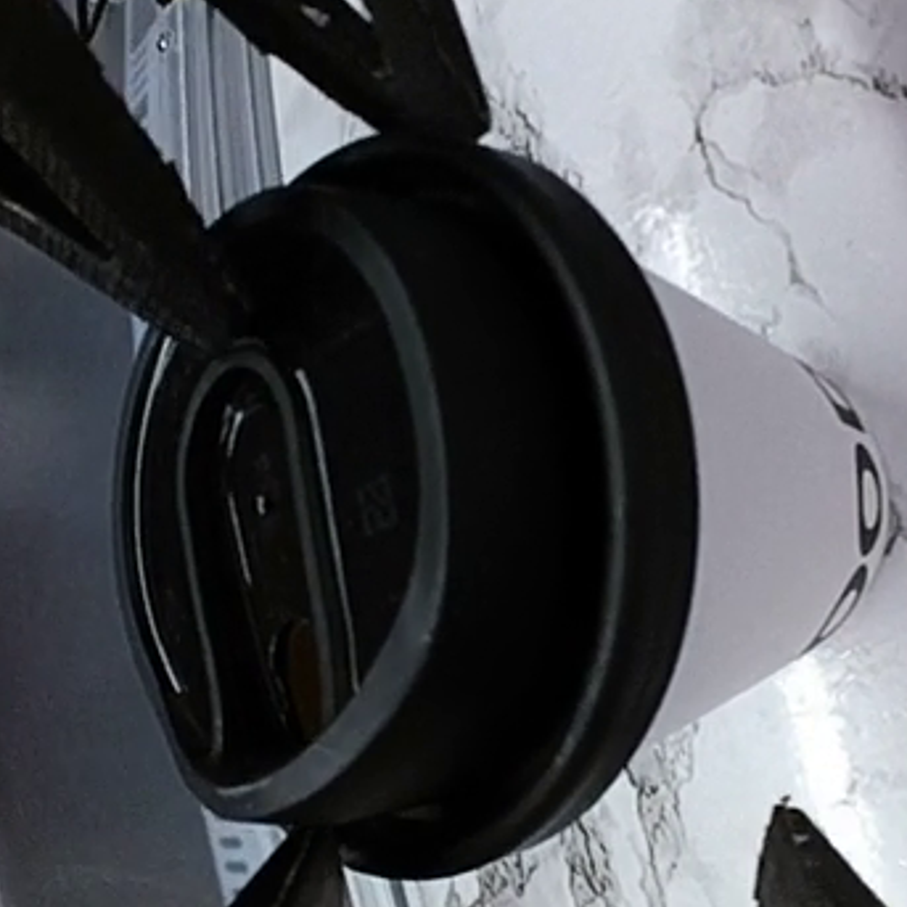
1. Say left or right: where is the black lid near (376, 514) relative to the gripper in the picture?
Left
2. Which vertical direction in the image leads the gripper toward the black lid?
Up
